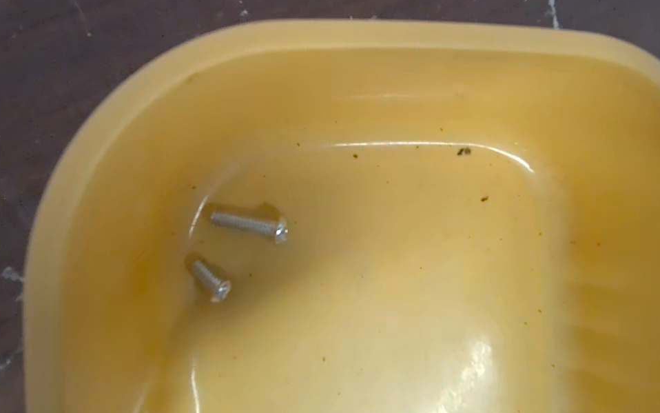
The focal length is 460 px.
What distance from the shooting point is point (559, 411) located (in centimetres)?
17.0

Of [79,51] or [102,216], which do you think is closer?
[102,216]

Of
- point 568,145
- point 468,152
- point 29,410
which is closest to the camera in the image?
point 29,410

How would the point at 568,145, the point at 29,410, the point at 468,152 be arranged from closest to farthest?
the point at 29,410
the point at 568,145
the point at 468,152

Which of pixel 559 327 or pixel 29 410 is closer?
pixel 29 410

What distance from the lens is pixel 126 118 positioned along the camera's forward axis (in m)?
0.089

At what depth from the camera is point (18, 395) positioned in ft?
0.487

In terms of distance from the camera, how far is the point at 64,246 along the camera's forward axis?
0.088 m

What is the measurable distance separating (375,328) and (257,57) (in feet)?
0.331

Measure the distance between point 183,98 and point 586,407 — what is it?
16.5 centimetres

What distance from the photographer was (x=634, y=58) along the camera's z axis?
10.0 centimetres

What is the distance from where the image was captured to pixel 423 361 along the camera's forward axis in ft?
0.540

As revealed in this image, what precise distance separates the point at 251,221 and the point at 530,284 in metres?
0.105

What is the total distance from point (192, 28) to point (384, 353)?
0.394 feet

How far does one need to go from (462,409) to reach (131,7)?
0.169m

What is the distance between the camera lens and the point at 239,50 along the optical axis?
0.091m

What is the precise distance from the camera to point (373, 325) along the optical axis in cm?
16.2

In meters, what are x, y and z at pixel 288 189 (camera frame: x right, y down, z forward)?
(-0.013, -0.006, 0.157)

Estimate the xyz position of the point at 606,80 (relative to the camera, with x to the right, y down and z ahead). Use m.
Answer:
(0.069, -0.029, 0.107)

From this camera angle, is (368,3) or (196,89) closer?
(196,89)

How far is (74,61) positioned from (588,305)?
0.610 feet

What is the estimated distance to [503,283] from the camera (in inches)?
6.63

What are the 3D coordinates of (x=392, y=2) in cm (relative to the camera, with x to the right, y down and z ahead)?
(2.3, -6.9, 16.3)
